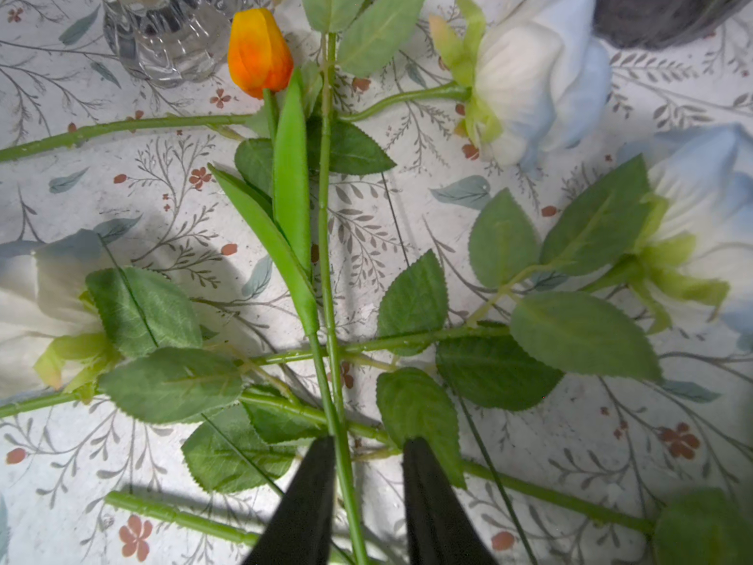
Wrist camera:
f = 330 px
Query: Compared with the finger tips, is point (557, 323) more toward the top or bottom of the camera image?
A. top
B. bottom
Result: A. top
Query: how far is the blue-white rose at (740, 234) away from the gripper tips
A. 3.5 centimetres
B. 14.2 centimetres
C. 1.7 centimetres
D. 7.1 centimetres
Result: B. 14.2 centimetres
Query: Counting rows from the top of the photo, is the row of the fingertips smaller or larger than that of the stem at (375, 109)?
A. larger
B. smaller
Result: A. larger
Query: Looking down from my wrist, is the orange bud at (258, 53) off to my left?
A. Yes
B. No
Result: A. Yes
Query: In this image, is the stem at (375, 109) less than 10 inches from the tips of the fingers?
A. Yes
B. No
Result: A. Yes
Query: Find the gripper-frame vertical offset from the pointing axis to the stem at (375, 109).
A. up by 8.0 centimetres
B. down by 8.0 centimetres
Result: A. up by 8.0 centimetres
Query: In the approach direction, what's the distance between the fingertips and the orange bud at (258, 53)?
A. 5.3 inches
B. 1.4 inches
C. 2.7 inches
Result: A. 5.3 inches
